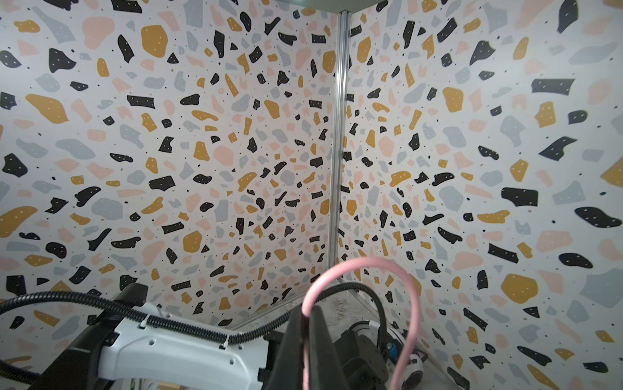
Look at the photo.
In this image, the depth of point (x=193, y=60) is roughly 57.0 cm.
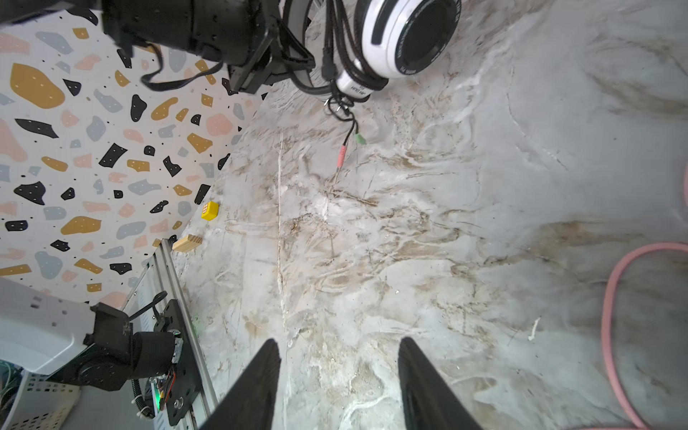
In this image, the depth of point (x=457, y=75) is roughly 30.1 cm.
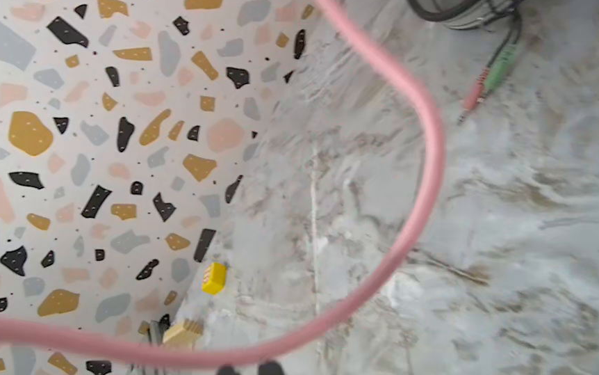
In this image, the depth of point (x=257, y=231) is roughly 60.6 cm.
